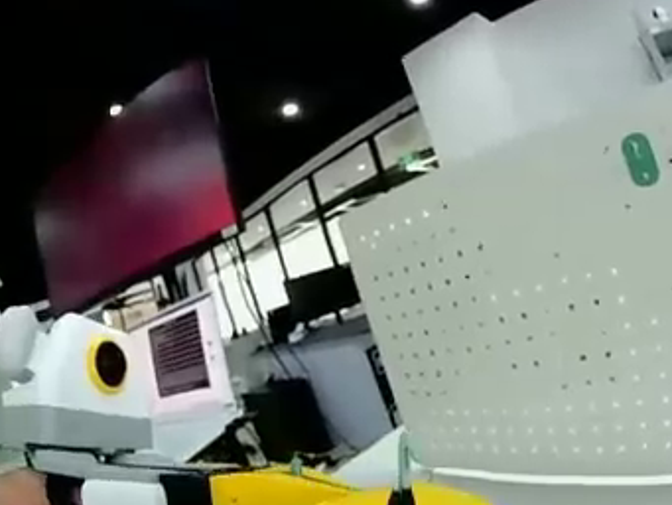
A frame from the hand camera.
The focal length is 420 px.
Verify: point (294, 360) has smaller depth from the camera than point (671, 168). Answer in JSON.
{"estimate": false}
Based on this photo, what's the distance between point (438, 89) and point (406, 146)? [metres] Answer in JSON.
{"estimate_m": 1.13}
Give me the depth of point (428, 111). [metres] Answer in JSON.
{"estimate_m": 2.88}
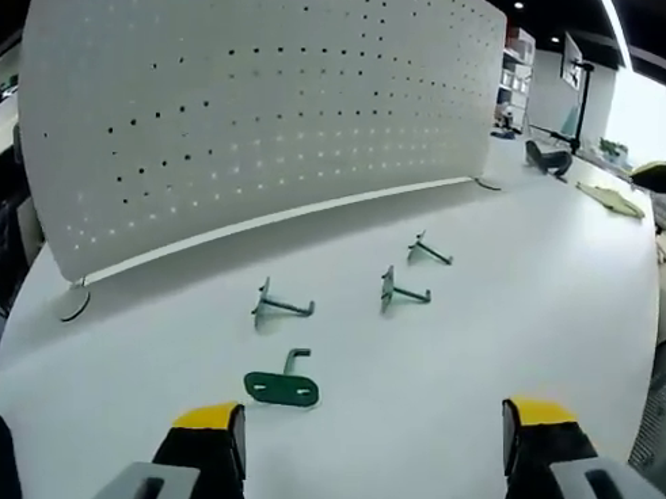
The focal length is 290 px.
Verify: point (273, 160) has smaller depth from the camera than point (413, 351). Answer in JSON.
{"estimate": false}
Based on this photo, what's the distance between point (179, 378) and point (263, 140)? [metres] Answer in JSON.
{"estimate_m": 0.25}
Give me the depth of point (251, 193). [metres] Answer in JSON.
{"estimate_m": 0.32}
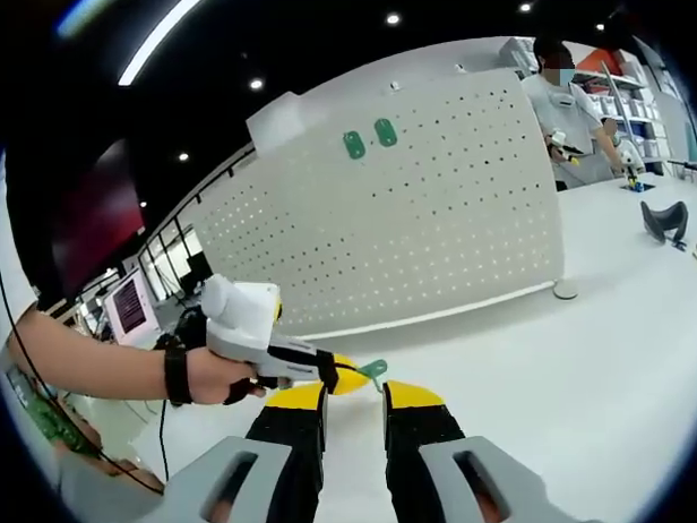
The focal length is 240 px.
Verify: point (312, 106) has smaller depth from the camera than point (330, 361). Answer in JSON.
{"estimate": false}
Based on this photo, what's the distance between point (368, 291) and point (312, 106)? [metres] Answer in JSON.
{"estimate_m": 2.91}
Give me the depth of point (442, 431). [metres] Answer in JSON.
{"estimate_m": 0.06}
